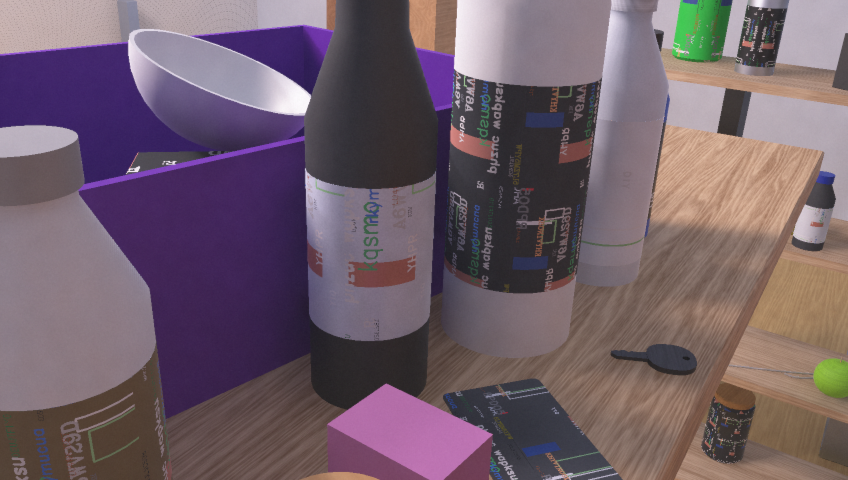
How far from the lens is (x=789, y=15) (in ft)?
8.278

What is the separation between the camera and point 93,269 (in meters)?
0.210

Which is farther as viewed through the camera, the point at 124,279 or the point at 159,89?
the point at 159,89

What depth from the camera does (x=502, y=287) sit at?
40.4 centimetres

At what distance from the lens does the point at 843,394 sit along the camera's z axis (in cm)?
134.7

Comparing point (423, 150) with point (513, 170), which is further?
point (513, 170)

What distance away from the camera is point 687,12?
53.97 inches

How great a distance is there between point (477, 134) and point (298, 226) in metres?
0.101

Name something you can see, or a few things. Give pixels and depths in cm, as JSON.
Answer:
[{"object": "bowl", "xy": [221, 77], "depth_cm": 55.0}]

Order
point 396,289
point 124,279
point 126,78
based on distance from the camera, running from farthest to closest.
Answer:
1. point 126,78
2. point 396,289
3. point 124,279

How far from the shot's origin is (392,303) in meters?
0.350

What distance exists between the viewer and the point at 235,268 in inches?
14.30

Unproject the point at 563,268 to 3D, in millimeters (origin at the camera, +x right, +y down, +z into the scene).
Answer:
(75, 15, 409)

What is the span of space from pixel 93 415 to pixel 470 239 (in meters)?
0.228

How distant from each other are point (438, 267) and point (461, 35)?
156mm

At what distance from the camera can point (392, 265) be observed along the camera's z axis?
34.2cm

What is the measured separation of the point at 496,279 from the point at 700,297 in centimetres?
16.9

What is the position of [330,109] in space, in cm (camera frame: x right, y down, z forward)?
(-3.9, -5.5, 32.0)
